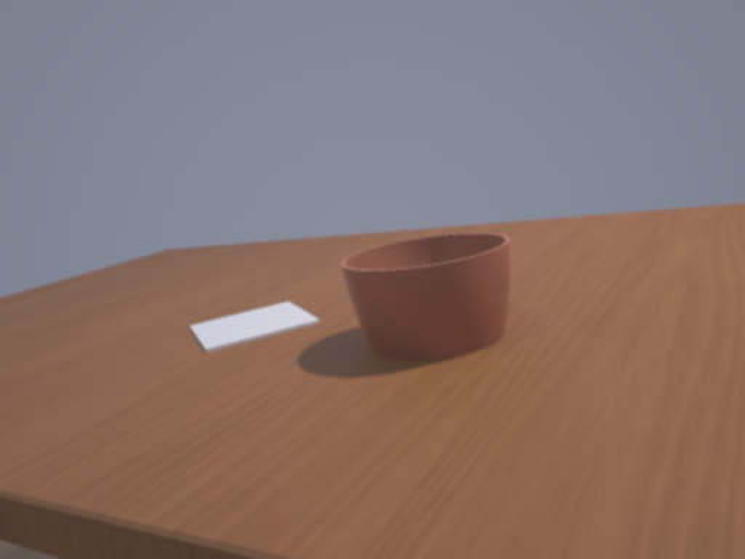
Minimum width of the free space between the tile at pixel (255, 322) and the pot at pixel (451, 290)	0.074 metres
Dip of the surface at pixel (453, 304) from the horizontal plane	81°
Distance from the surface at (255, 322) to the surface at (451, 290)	0.228 metres
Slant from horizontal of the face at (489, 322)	78°
